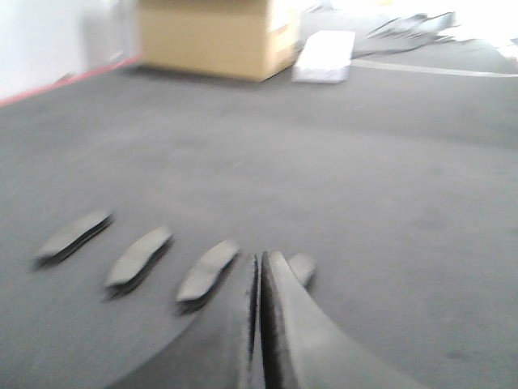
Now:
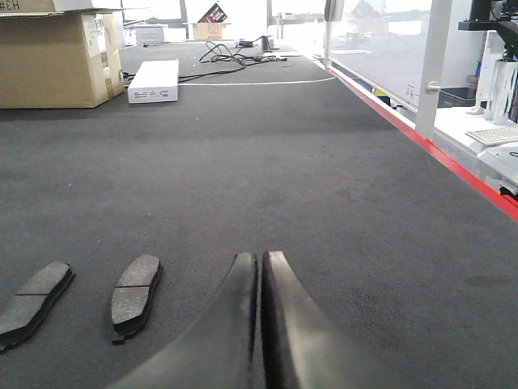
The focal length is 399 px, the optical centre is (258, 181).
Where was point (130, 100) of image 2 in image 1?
[299, 76]
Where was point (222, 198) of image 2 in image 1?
[378, 208]
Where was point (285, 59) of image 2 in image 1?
[465, 41]
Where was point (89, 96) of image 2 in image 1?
[261, 69]
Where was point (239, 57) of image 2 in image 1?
[414, 33]
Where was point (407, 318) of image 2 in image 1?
out of view
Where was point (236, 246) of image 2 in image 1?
[387, 268]
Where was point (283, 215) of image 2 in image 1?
[443, 243]
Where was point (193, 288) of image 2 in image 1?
[341, 302]
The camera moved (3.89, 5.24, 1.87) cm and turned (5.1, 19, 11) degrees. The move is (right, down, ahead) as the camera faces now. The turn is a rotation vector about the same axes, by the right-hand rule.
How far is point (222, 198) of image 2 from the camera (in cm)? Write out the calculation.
Same point in image 1: (378, 208)
Lens distortion: small
Corrected for the turn = (378, 208) rotated by (-5.1, -19, -11) degrees = (250, 232)
Disparity in y = 232 - 198 = 34 px
Pixels from centre = 232 - 181 = 51 px
Depth = (focal length * move down - pixels from centre * move ahead) / disparity = (399 * 5.24 - 51 * 1.87) / 34 = (2090.76 - 95.37) / 34 = 1995.39 / 34 = 58.7 cm
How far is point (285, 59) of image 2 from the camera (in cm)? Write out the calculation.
Same point in image 1: (465, 41)
Lens distortion: small
Corrected for the turn = (465, 41) rotated by (-5.1, -19, -11) degrees = (292, 70)
Disparity in y = 70 - 59 = 11 px
Pixels from centre = 70 - 181 = -111 px
Depth = (focal length * move down - pixels from centre * move ahead) / disparity = (399 * 5.24 - (-111) * 1.87) / 11 = (2090.76 - (-207.57)) / 11 = 2298.33 / 11 = 208.9 cm
